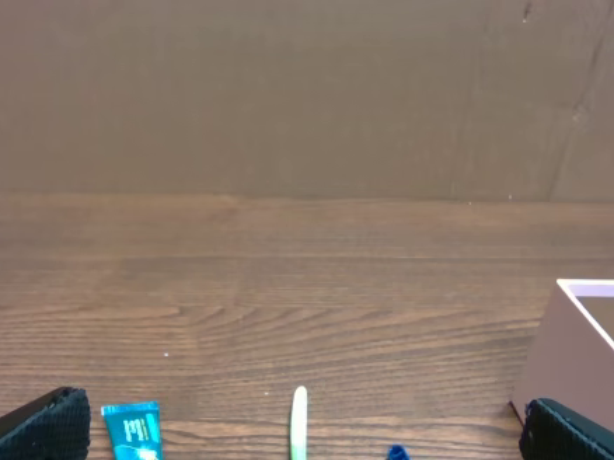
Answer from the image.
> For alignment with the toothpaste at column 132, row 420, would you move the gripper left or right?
Left
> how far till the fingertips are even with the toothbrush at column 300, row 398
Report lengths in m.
0.160 meters
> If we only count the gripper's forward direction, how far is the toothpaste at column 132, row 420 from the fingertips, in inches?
5.3 inches
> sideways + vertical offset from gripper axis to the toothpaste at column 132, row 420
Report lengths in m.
0.105 meters left, 0.143 meters down
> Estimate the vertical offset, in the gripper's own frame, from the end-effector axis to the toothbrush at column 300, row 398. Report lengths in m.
0.149 meters down
